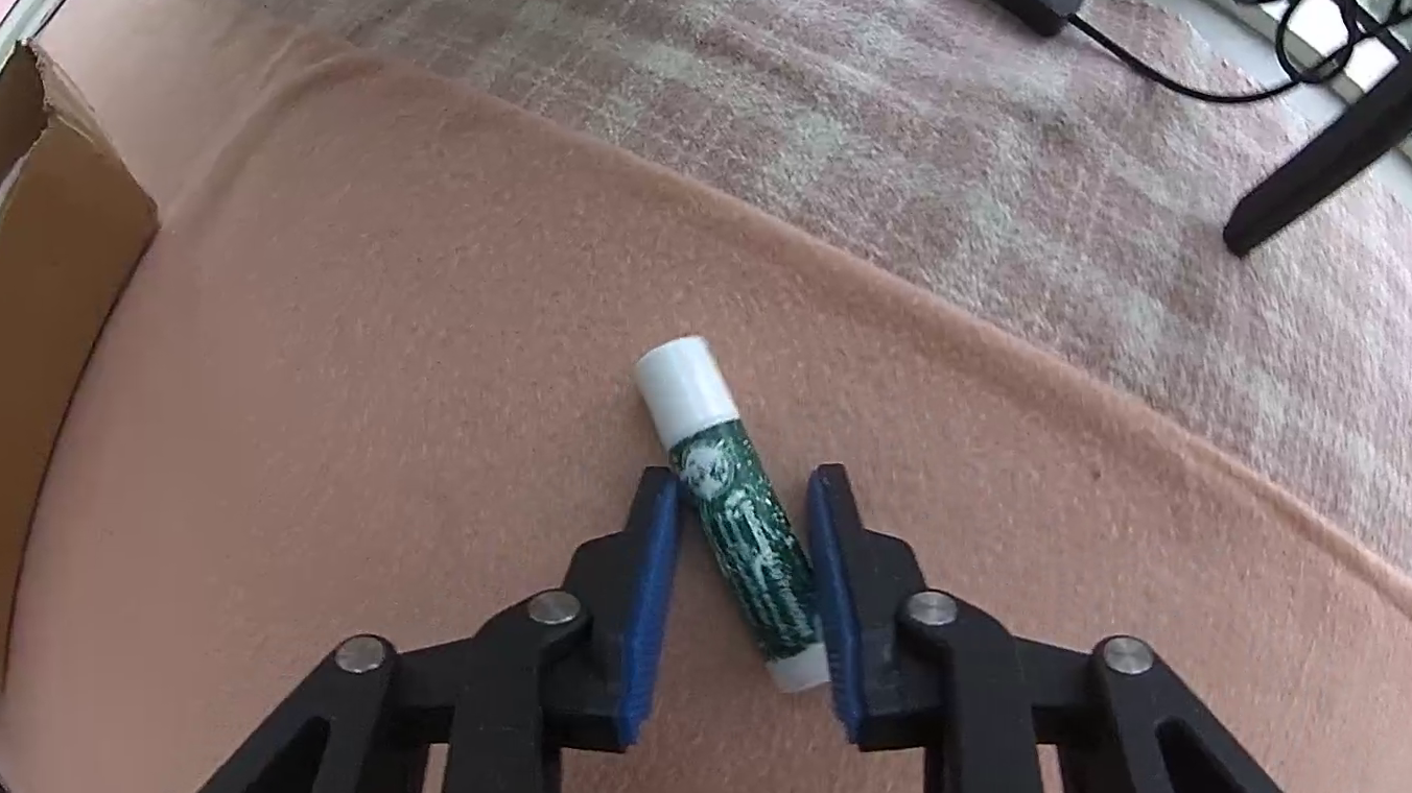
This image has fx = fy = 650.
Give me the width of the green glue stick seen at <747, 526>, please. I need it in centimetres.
Roughly 1.5 centimeters
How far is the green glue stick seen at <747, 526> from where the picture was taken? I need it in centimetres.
Roughly 11.4 centimeters
